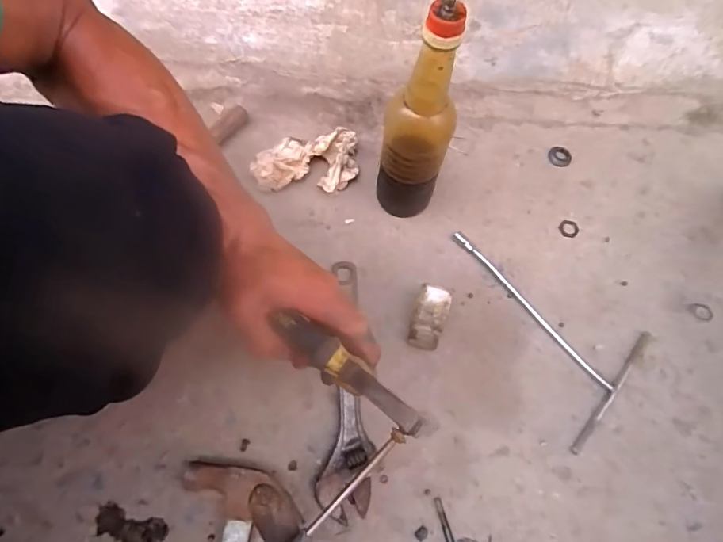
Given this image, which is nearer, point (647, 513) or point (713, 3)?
point (647, 513)

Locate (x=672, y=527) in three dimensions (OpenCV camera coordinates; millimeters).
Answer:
(336, 277, 482)

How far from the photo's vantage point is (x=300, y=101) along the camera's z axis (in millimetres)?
683

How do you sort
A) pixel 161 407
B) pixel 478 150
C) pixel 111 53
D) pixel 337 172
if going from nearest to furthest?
pixel 111 53 → pixel 161 407 → pixel 337 172 → pixel 478 150

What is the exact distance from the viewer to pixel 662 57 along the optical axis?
0.689 meters

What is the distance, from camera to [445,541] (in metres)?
0.468

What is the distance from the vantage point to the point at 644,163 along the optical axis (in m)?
0.657

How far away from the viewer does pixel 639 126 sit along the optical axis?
676 millimetres

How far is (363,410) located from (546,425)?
0.213 m

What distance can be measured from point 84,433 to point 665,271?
0.747 m

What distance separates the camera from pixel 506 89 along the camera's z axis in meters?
0.688

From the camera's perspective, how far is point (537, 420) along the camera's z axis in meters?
0.518

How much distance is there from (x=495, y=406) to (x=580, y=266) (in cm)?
22.3

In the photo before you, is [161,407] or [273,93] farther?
[273,93]

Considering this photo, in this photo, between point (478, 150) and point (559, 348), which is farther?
point (478, 150)

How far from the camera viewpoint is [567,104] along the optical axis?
684 millimetres

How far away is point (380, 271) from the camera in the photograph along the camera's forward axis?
59.2 centimetres

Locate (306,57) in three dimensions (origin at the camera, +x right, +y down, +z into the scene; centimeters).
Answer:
(-8.5, -33.2, 69.3)

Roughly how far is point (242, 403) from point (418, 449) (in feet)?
0.681

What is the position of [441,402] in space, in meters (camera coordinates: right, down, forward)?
(0.094, 0.153, 0.519)

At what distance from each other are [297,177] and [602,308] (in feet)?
1.440

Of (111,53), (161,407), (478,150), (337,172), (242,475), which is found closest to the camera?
(111,53)

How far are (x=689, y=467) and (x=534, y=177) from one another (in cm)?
40.5
